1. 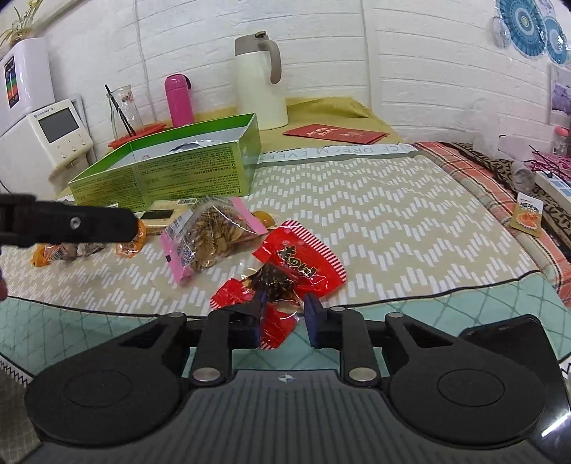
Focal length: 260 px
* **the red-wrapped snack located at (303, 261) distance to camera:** 0.17 meters
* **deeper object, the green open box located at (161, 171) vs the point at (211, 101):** the point at (211, 101)
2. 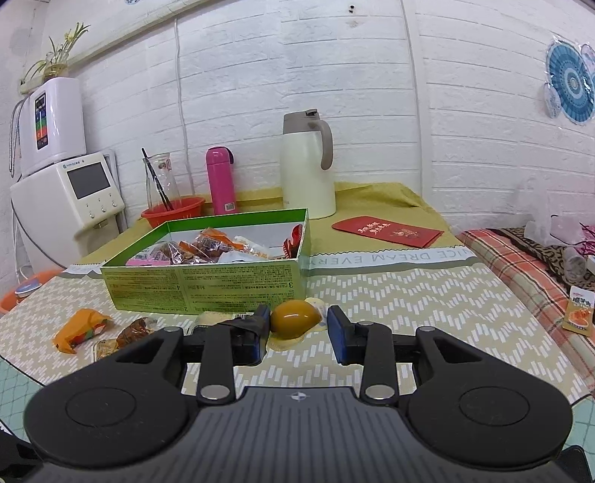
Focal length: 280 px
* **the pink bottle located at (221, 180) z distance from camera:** 0.72 meters
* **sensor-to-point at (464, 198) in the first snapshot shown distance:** 0.26 meters
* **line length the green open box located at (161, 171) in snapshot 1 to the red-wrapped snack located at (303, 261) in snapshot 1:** 0.24 meters
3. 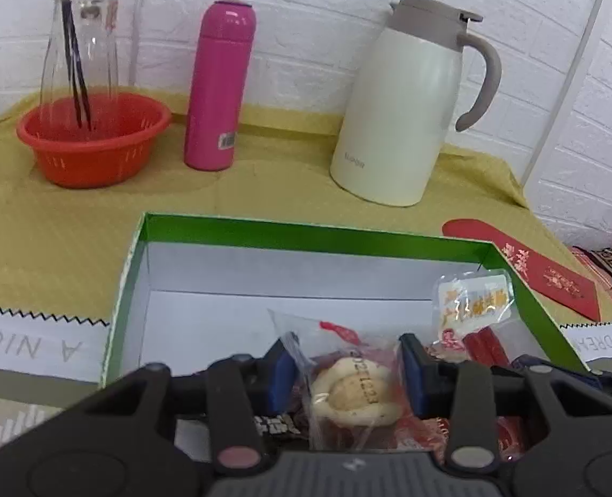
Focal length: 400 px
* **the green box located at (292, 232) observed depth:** 0.28 meters
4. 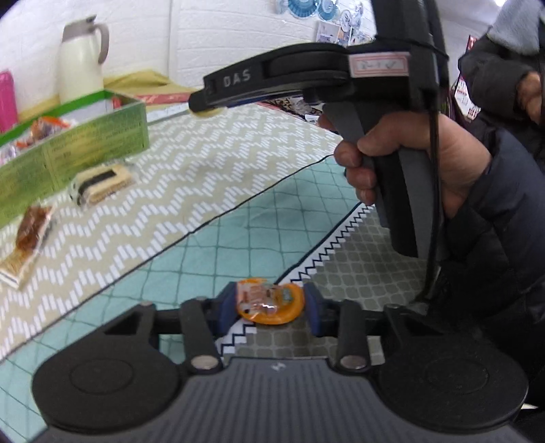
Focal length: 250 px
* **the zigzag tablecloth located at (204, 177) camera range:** 0.27 meters
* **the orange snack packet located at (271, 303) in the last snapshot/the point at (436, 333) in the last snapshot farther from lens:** the orange snack packet located at (271, 303) in the last snapshot
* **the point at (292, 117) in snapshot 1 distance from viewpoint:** 0.71 meters
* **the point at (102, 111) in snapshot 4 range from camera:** 0.37 meters
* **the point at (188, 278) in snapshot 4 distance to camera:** 0.17 meters
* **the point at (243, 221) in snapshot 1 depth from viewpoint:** 0.22 meters
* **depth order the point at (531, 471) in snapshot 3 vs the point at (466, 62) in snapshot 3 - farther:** the point at (466, 62) in snapshot 3
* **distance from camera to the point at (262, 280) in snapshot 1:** 0.16 meters
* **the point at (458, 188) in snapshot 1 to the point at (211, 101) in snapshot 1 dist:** 0.71 meters
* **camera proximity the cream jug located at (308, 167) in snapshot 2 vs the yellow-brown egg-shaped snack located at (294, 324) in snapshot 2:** the yellow-brown egg-shaped snack
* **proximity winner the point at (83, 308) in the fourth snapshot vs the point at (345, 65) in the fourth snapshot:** the point at (345, 65) in the fourth snapshot
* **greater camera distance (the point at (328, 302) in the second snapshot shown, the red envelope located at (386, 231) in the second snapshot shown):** the red envelope located at (386, 231) in the second snapshot shown
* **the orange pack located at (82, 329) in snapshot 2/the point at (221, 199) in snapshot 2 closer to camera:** the orange pack located at (82, 329) in snapshot 2
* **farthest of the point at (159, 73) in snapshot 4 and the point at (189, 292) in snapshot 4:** the point at (159, 73) in snapshot 4
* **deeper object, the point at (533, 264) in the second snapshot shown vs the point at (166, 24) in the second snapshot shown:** the point at (166, 24) in the second snapshot shown
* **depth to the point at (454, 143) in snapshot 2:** 0.68 meters
